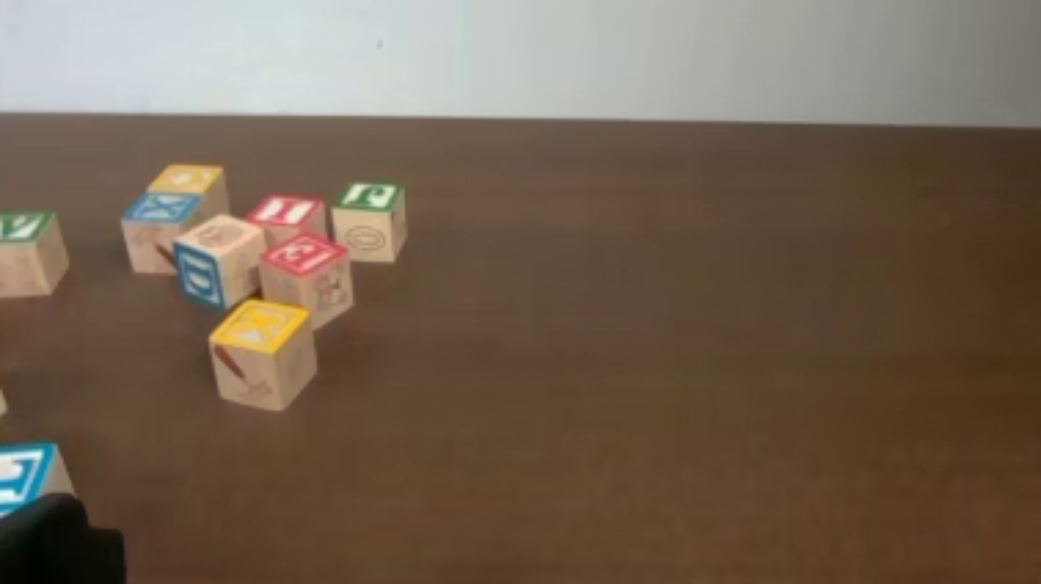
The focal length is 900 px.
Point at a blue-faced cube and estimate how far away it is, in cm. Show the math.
Location: (221, 249)
Edge pixels: (182, 282), (266, 240)
Apparent size = √((266 - 182)² + (282 - 240)²) = 94 px
Actual size ≈ 4.5 cm
Depth = focal length · actual size / apparent size = 900 · 4.5 / 94 = 43.1 cm
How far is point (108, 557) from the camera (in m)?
0.094
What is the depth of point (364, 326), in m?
0.412
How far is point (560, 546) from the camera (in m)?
0.304
